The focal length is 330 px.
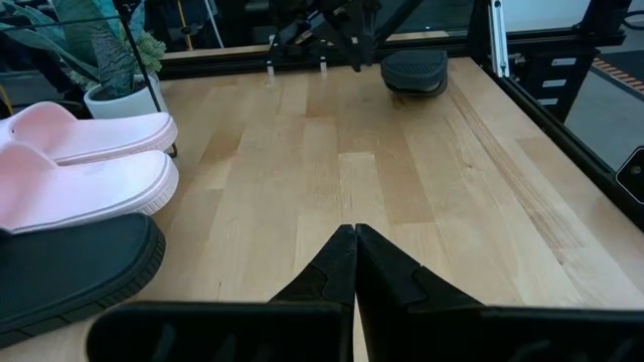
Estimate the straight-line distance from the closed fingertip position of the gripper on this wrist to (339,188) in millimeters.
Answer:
274

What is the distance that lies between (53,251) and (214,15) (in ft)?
2.790

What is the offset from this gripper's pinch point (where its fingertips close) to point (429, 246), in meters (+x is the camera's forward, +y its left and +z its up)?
(0.200, -0.089, -0.040)

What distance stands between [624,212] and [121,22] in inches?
23.82

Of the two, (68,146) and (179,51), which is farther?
(179,51)

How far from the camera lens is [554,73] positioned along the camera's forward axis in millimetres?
670

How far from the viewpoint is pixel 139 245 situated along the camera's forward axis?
0.786ft

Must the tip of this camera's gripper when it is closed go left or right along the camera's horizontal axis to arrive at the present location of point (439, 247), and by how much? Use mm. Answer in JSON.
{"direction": "right", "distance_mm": 98}

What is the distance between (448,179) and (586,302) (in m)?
0.171

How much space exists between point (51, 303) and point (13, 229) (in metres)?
0.102

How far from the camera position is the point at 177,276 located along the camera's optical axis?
0.303 meters

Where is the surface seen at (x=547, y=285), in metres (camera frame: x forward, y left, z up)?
(0.270, -0.186, -0.084)

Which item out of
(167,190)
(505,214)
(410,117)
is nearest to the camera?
(167,190)

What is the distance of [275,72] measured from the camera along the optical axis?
67.1 cm

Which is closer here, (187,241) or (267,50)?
(187,241)

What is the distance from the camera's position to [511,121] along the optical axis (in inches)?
18.52

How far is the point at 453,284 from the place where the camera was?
0.278 meters

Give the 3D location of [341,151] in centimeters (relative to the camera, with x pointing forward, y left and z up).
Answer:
(43.9, -2.2, 4.6)

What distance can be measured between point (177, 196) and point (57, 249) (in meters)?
0.154

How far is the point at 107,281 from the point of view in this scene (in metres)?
0.218

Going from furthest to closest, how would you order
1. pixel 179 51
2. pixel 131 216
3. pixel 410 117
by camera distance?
pixel 179 51 > pixel 410 117 > pixel 131 216

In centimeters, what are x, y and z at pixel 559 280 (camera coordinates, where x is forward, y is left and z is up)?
(27.3, -19.9, -8.0)

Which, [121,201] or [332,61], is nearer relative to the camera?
[121,201]

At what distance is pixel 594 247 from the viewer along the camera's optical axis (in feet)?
0.966

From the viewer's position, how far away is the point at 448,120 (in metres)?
0.483

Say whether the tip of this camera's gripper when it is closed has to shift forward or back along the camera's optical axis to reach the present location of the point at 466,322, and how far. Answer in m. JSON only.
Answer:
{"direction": "back", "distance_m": 0.071}

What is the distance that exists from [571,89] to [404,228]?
62.9 cm
